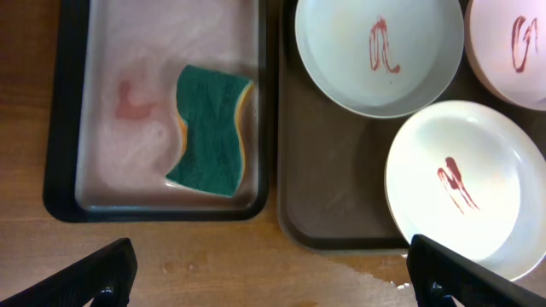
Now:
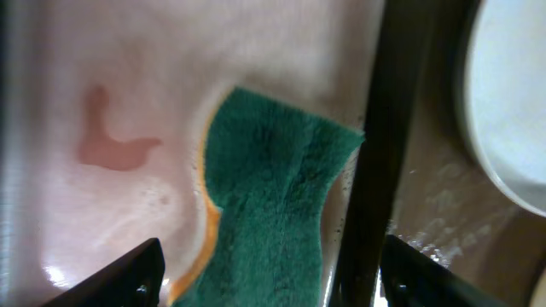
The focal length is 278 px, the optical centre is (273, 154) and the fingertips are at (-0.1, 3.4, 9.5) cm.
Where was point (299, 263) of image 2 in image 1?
[228, 146]
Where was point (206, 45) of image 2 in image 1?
[175, 56]
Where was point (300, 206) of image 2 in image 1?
[224, 115]
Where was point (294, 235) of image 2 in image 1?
[223, 129]
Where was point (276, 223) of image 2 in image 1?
[214, 127]
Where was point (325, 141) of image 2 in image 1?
[231, 84]
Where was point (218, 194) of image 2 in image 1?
[183, 112]
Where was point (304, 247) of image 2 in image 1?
[229, 137]
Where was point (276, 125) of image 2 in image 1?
[208, 78]
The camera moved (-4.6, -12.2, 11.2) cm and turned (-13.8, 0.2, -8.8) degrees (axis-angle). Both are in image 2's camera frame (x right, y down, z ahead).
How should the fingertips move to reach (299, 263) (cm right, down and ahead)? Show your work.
In image 1: (228, 146)
Lens distortion: small
With the camera's turn undone = (228, 146) rotated by (13.8, -0.2, 8.8) degrees = (232, 70)
Parallax in y = 70 − 263 = -193 px
Pixels from centre = 70 − 154 = -84 px
Depth = (focal length × move down − pixels from centre × move ahead) ÷ parallax = (278 × (-12.2) − (-84) × 11.2) ÷ (-193) = (-3391.6 − (-940.8)) ÷ (-193) = -2450.8 ÷ (-193) = 12.7 cm
Right of the camera = (x − centre x) × depth ÷ focal length = (299 − 273) × 12.7 ÷ 278 = 1.2 cm
Down from the camera = (y − centre y) × depth ÷ focal length = (263 − 154) × 12.7 ÷ 278 = 5.0 cm
Offset = (right, down, depth) − fingertips = (1.2, 5.0, 12.7) − (-0.1, 3.4, 9.5) = (1.3, 1.6, 3.2) cm
Is that point where the fingertips would close? no
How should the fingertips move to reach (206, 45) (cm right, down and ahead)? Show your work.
In image 1: (175, 56)
Lens distortion: small
With the camera's turn undone = (175, 56) rotated by (13.8, -0.2, 8.8) degrees = (185, -45)
Parallax in y = -45 − 45 = -90 px
Pixels from centre = -45 − 154 = -199 px
Depth = (focal length × move down − pixels from centre × move ahead) ÷ parallax = (278 × (-12.2) − (-199) × 11.2) ÷ (-90) = (-3391.6 − (-2228.8)) ÷ (-90) = -1162.8 ÷ (-90) = 12.9 cm
Right of the camera = (x − centre x) × depth ÷ focal length = (206 − 273) × 12.9 ÷ 278 = -3.1 cm
Down from the camera = (y − centre y) × depth ÷ focal length = (45 − 154) × 12.9 ÷ 278 = -5.1 cm
Offset = (right, down, depth) − fingertips = (-3.1, -5.1, 12.9) − (-0.1, 3.4, 9.5) = (-3.0, -8.5, 3.4) cm
Is that point where the fingertips would close? no
